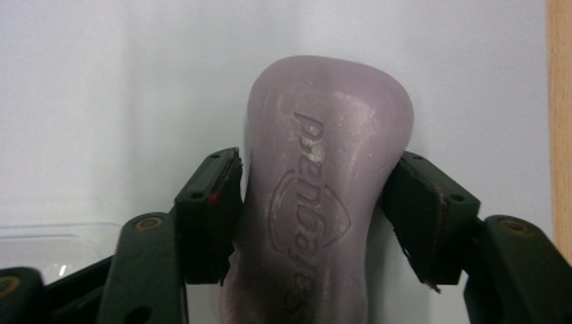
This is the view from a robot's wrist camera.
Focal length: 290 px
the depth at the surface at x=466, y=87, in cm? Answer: about 10.4 centimeters
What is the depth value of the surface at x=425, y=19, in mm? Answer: about 106 millimeters
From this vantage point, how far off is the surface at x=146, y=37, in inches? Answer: about 4.7 inches
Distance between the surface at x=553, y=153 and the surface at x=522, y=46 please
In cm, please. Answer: about 4.4 centimeters
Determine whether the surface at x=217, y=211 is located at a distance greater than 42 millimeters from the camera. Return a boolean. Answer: true
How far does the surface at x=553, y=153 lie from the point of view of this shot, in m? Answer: about 0.113 meters
